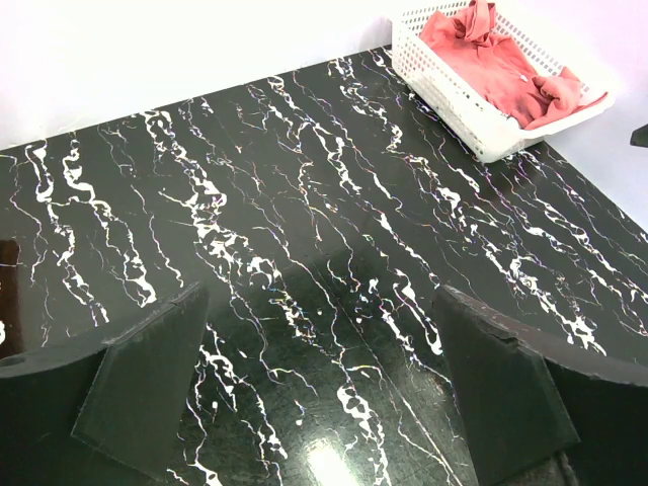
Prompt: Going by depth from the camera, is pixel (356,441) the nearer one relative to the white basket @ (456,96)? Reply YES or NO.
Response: YES

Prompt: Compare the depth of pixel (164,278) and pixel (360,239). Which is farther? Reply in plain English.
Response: Given pixel (164,278) and pixel (360,239), the farther one from the lens is pixel (360,239).

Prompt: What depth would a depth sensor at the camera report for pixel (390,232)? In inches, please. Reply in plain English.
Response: From the viewpoint of this photo, pixel (390,232) is 21.9 inches away.

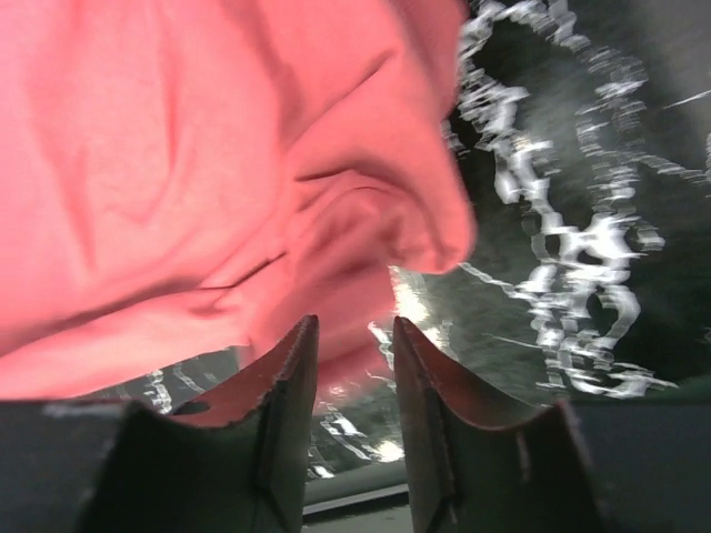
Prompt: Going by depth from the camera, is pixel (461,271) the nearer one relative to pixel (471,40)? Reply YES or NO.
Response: NO

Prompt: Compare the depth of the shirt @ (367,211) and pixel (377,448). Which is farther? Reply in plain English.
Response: Given the shirt @ (367,211) and pixel (377,448), the farther one from the lens is pixel (377,448).

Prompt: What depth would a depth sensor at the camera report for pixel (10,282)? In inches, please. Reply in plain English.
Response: From the viewpoint of this photo, pixel (10,282) is 13.0 inches away.

